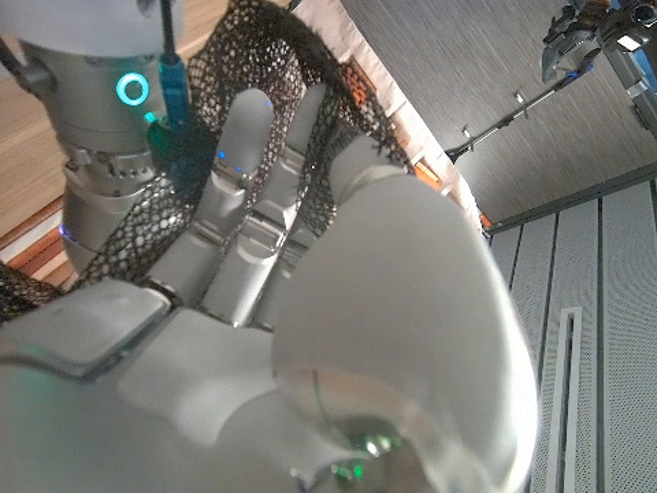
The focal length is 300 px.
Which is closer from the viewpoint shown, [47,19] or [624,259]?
[47,19]

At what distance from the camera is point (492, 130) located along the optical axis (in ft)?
5.81

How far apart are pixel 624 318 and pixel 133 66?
1714 millimetres

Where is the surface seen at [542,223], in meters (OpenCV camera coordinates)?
(1.254, -0.121, 1.919)

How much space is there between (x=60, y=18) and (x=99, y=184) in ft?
0.25

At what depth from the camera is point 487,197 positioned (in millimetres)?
2031

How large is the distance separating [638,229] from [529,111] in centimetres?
69.2

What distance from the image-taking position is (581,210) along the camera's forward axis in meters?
1.79

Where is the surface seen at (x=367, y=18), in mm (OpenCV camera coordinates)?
(200, -1131, 1698)

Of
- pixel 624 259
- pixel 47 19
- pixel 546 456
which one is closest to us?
pixel 47 19

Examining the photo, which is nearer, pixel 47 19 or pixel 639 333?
pixel 47 19

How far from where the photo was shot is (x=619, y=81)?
1442 millimetres

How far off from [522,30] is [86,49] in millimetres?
1866

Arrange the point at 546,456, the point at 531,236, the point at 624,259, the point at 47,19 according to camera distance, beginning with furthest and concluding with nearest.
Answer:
the point at 531,236 → the point at 624,259 → the point at 546,456 → the point at 47,19

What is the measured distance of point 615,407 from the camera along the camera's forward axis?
110.1cm

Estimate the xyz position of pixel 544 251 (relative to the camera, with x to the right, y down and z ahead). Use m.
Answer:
(1.171, 0.027, 1.776)

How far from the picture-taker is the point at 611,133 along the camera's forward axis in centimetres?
156.8

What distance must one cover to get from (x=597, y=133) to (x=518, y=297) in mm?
809

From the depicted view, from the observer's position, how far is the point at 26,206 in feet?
1.38

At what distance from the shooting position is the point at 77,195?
15.8cm

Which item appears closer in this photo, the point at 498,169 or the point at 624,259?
the point at 624,259

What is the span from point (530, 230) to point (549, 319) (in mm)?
651

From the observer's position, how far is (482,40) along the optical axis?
5.119ft
